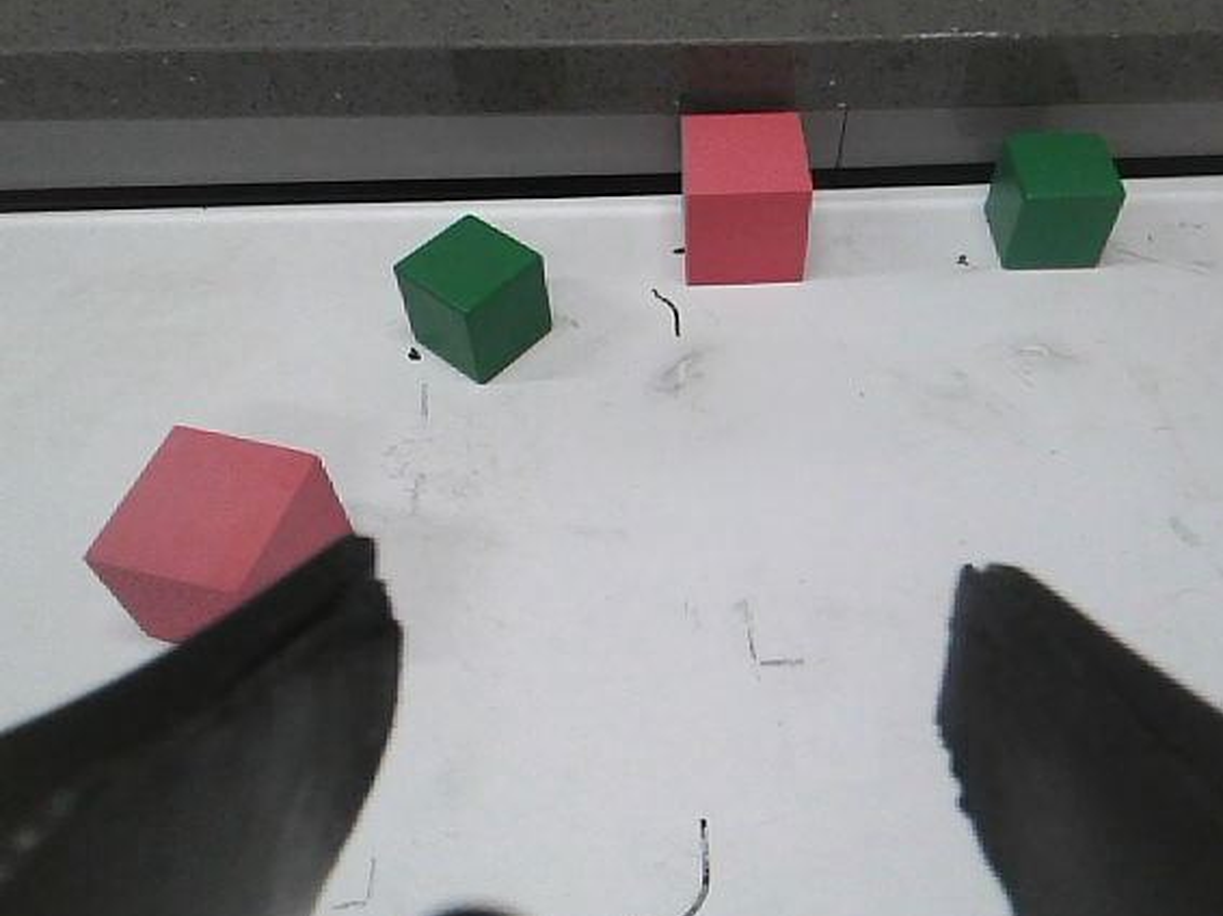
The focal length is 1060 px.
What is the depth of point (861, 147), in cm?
57.6
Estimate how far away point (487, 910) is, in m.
0.35
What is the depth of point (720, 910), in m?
0.35
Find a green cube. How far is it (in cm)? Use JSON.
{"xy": [472, 288], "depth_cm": 46.7}
